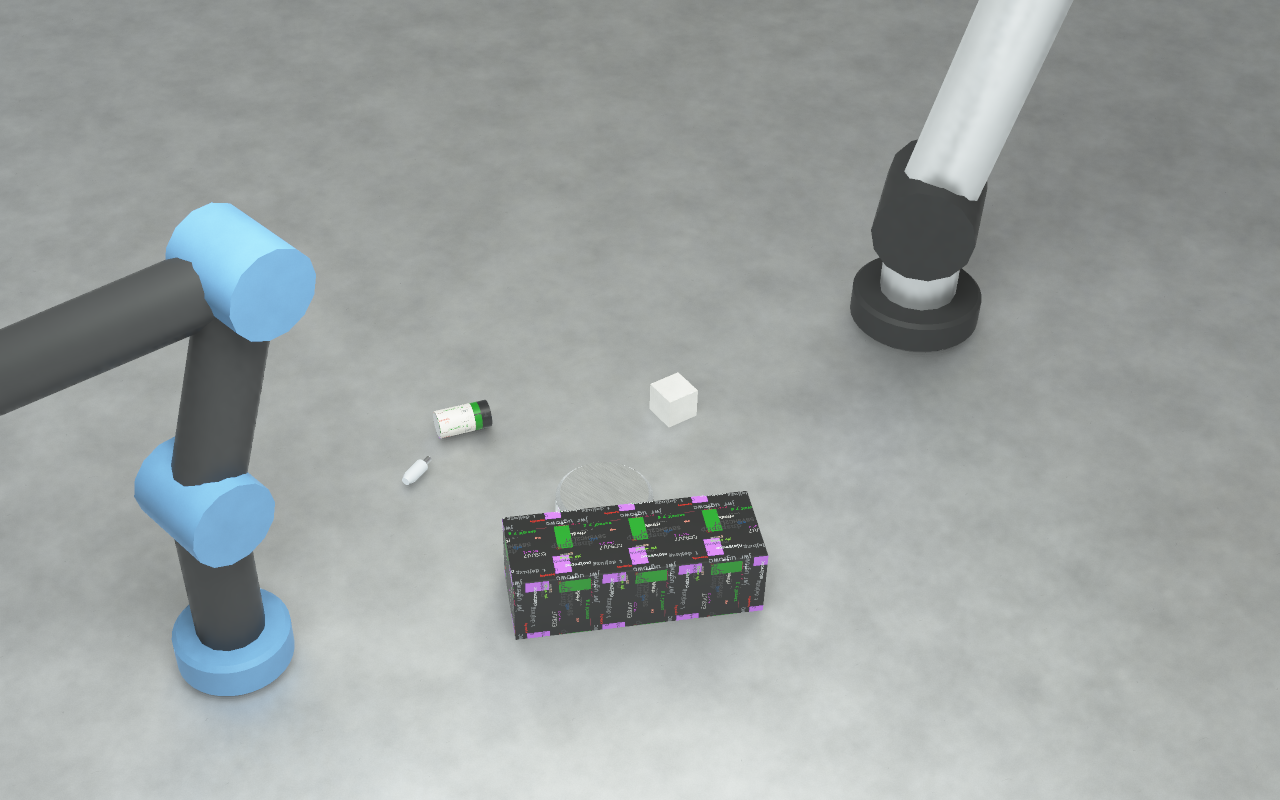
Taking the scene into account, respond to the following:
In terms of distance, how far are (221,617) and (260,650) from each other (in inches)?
1.81

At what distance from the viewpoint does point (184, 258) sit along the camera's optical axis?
110.8 cm

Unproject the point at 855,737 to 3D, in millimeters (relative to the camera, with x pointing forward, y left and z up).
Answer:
(1269, -167, -261)

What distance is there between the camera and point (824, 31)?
2144mm

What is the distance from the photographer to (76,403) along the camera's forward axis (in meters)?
1.549

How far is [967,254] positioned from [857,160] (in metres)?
0.382

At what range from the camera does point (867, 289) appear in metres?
1.655

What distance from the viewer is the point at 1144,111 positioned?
78.94 inches

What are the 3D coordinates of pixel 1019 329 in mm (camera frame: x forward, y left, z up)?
(1667, -386, 72)

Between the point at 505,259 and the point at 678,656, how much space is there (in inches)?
22.56

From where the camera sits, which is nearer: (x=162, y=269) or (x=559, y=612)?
(x=162, y=269)

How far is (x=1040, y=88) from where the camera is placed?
204.3 cm

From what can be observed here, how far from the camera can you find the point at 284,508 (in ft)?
4.749

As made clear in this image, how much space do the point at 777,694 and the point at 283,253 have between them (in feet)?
1.711

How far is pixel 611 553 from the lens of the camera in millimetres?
1322

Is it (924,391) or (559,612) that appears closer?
(559,612)
